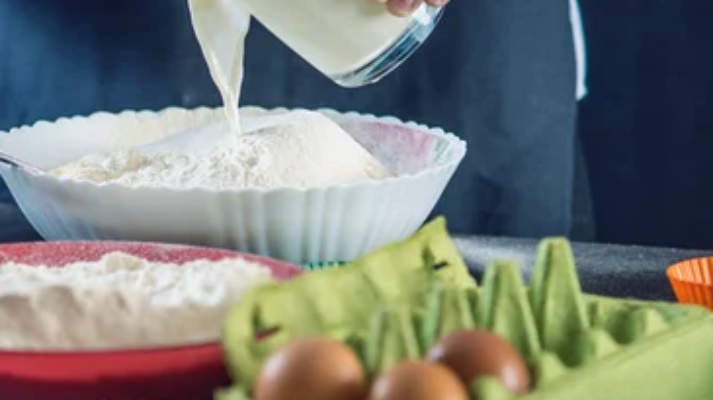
Q1. How long is the white bowl at pixel (x=231, y=209) at its longest point? Reply in plain English.
A1. 8.4 in end to end.

